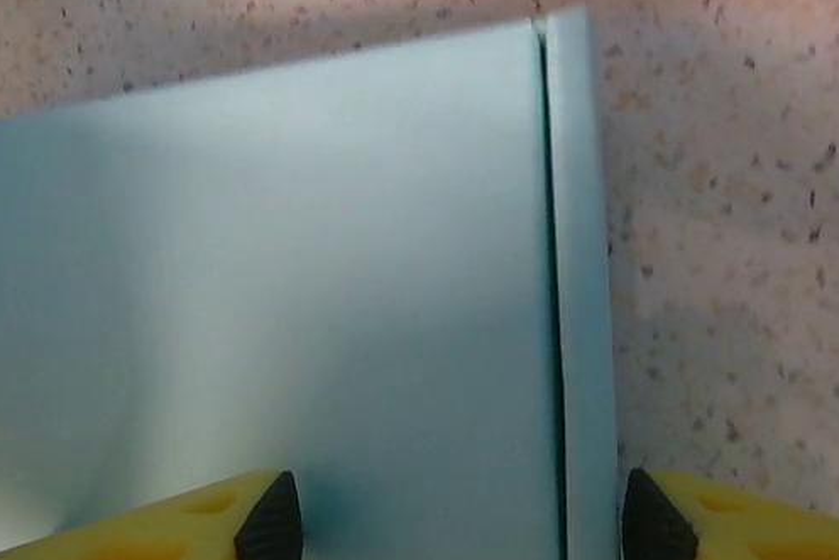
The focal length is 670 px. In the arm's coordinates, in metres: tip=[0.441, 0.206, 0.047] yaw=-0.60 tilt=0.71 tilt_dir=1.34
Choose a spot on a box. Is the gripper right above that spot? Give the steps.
Box: at (327, 268)
Where the gripper would land: (468, 499)
Error right in the image ≈ -0.021 m
Error up in the image ≈ 0.036 m
Image right, in the arm's axes = (cos(yaw), sin(yaw)) = (cos(-0.60), sin(-0.60)) = (0.825, -0.565)
Image up, in the arm's axes = (-sin(yaw), cos(yaw)) = (0.565, 0.825)
Move = error right * image right + error up * image up = -0.021 * (0.825, -0.565) + 0.036 * (0.565, 0.825) = (0.003, 0.042) m
New position = tip + move = (0.441, 0.206) + (0.003, 0.042) = (0.444, 0.248) m
Distance to move = sqrt(0.003^2 + 0.042^2) = 0.042 m
Lined up (within 0.02 m)? 0.042 >= 0.02, so no
